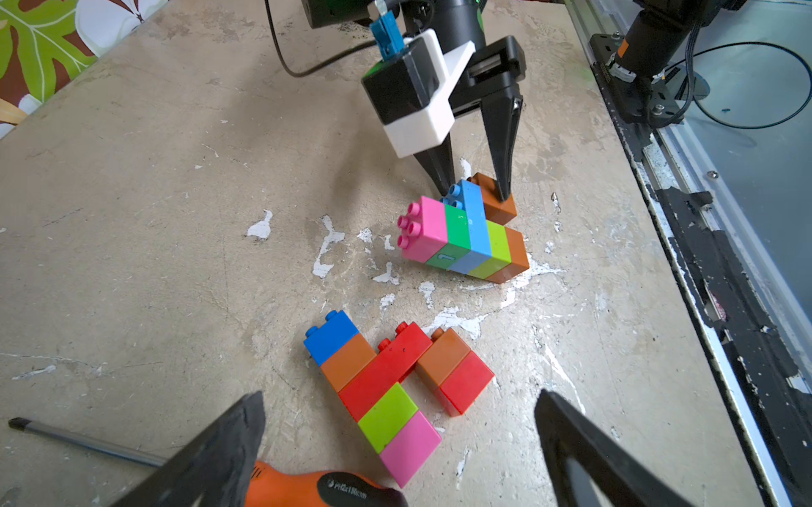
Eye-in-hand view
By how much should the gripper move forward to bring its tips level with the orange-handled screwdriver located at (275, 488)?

2.0 centimeters

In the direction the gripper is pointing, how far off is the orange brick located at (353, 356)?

7.0 centimeters

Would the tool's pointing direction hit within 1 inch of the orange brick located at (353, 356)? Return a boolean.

false

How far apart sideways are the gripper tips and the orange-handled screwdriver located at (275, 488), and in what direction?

left: 6.9 centimeters

